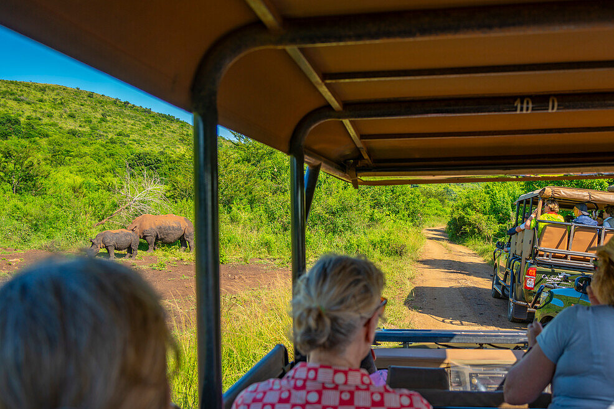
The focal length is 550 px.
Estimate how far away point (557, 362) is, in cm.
165.3
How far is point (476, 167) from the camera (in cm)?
291.2
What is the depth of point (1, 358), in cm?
92.9
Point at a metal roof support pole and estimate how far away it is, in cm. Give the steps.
Location: (297, 213)
Endpoints: (293, 292), (296, 147)
Size in the image = √((296 − 293)² + (292 − 147)²) = 145 px
Real size ≈ 58.2 cm
Depth = focal length × real size ÷ size in the image = 550 × 58.2 ÷ 145 = 220.8 cm
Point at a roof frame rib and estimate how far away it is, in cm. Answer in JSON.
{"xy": [517, 132], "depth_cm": 245.2}
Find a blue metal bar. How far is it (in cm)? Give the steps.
Location: (453, 335)
Endpoints: (376, 335), (527, 337)
Size in the image = √((527 − 376)² + (337 − 335)²) = 151 px
Real size ≈ 77.8 cm
Depth = focal length × real size ÷ size in the image = 550 × 77.8 ÷ 151 = 283.4 cm
